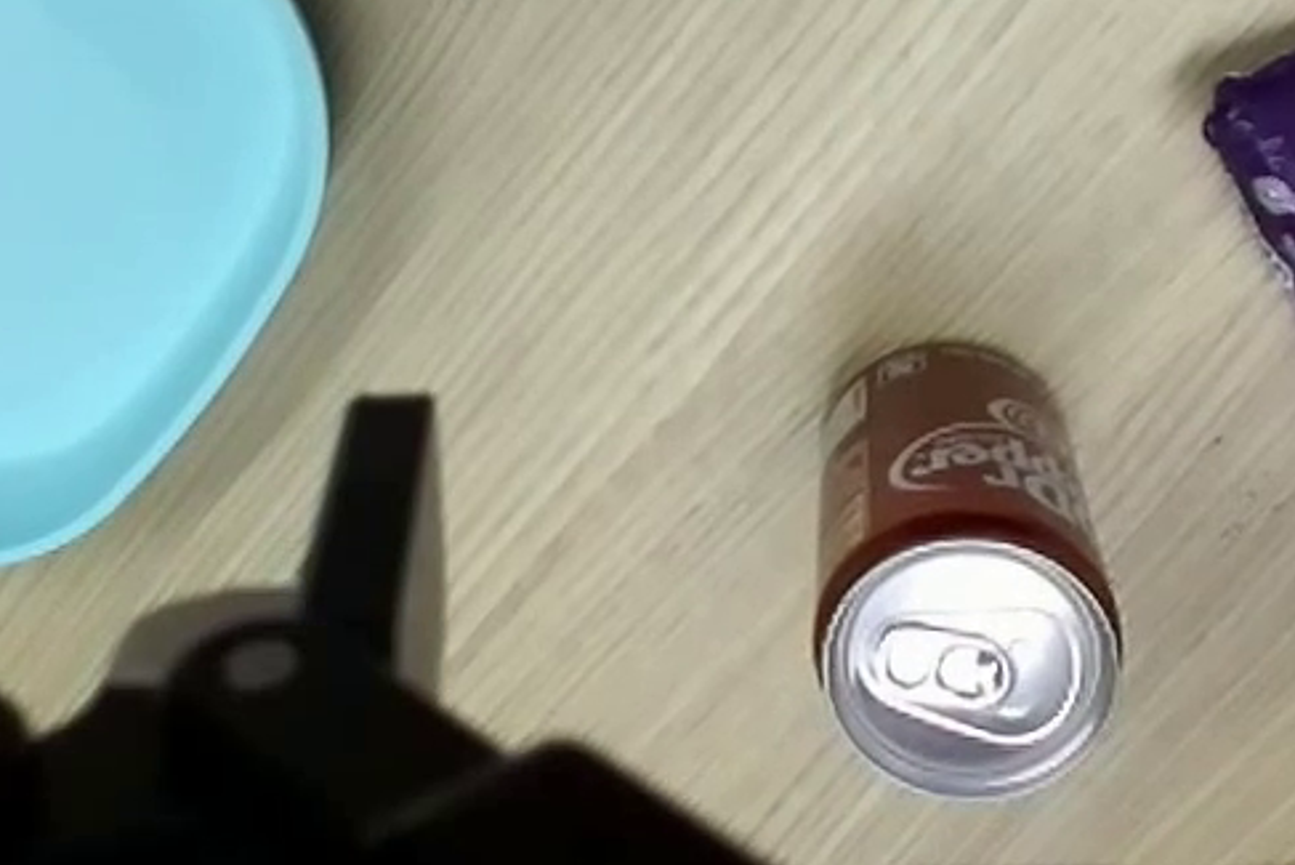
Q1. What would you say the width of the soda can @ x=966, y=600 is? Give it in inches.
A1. 2.0

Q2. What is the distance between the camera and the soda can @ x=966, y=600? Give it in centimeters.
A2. 35.5

